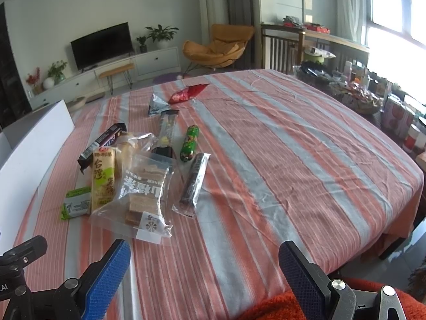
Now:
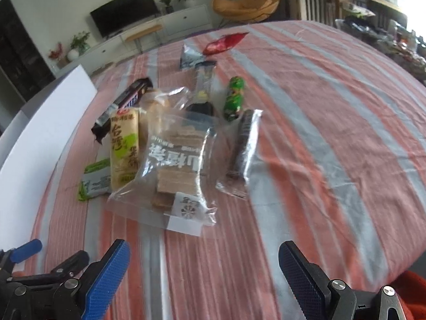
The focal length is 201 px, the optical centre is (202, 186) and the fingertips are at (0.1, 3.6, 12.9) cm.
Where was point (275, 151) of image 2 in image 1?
[218, 184]
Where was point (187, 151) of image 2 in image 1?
[151, 183]
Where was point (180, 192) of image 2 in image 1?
[145, 211]
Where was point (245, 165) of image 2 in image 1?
[194, 194]
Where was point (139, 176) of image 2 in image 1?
[116, 198]
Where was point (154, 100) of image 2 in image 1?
[127, 142]
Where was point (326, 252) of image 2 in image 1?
[257, 254]
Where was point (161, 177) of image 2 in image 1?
[132, 200]
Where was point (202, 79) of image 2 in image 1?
[165, 126]
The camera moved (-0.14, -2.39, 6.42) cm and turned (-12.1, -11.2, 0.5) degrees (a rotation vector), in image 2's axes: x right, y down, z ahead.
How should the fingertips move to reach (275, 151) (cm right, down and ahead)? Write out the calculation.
In image 1: (218, 184)
Lens distortion: too large to triangulate
Depth by eye ≈ 19.9 cm
Right of the camera ≈ 7.7 cm
Down from the camera ≈ -3.6 cm
Offset = (right, down, depth) − fingertips = (7.7, -3.6, 19.9) − (0.1, 3.6, 12.9) = (7.6, -7.2, 7.0) cm
If I closed now, would that point be between the fingertips? no
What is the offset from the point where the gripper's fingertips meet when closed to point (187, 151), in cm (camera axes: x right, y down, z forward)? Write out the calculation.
In image 1: (151, 183)
Lens distortion: small
Without the rotation = (151, 183) rotated by (12.1, 11.2, -0.5) degrees = (191, 141)
Parallax in y = 141 − 151 = -10 px
Pixels from centre = 141 − 186 = -45 px
Depth = (focal length × move down − pixels from centre × move ahead) ÷ parallax = (201 × (-2.39) − (-45) × 6.42) ÷ (-10) = (-480.39 − (-288.9)) ÷ (-10) = -191.49 ÷ (-10) = 19.1 cm
Right of the camera = (x − centre x) × depth ÷ focal length = (187 − 202) × 19.1 ÷ 201 = -1.4 cm
Down from the camera = (y − centre y) × depth ÷ focal length = (151 − 186) × 19.1 ÷ 201 = -3.3 cm
Offset = (right, down, depth) − fingertips = (-1.4, -3.3, 19.1) − (0.1, 3.6, 12.9) = (-1.5, -6.9, 6.2) cm
If I closed now, would that point be between the fingertips? no
